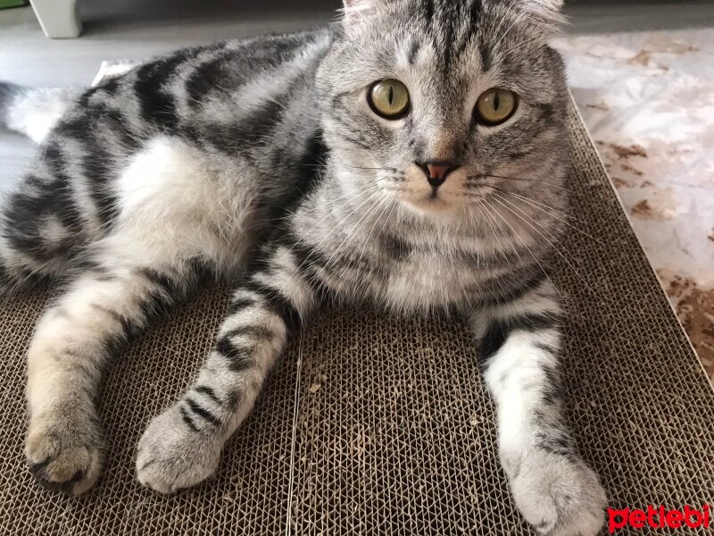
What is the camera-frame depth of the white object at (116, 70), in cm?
49.7
